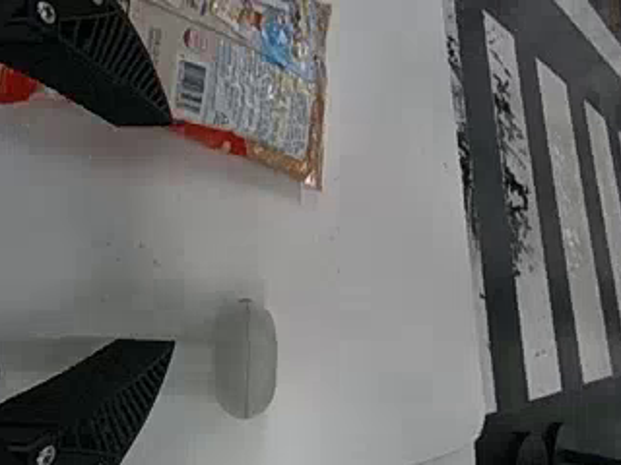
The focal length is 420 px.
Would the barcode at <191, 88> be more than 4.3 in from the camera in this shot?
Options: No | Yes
Yes
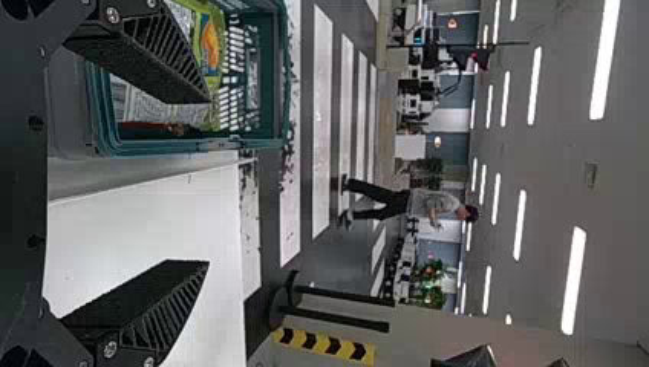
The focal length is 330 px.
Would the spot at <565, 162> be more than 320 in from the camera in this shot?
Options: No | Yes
No
